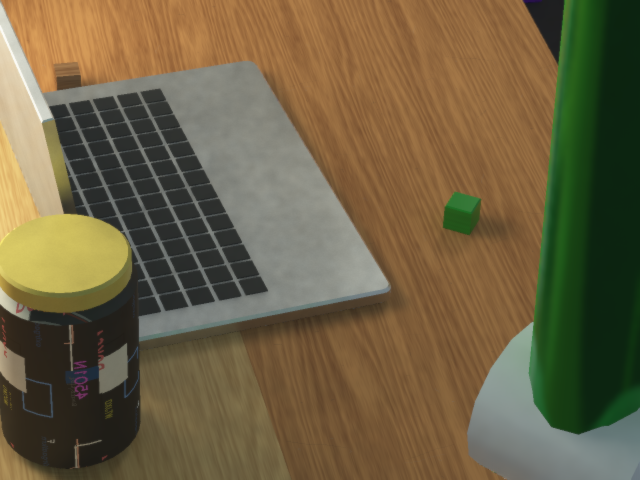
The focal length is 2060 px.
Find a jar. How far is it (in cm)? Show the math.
Location: (68, 341)
Edges: (70, 214), (70, 468)
Size in pixels = 468 − 214 = 254 px
Real size ≈ 15.8 cm
Distance = focal length × real size / size in pixels = 2060 × 15.8 / 254 = 128.1 cm
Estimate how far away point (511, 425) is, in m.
1.078
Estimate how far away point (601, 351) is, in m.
1.021
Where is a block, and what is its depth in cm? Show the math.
Location: (461, 213)
Edges: (456, 231), (466, 195)
Size in pixels = √((466 − 456)² + (231 − 195)²) = 37 px
Real size ≈ 2.8 cm
Distance = focal length × real size / size in pixels = 2060 × 2.8 / 37 = 155.9 cm
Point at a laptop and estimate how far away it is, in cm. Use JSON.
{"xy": [192, 194], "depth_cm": 149.5}
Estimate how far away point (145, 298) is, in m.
1.396
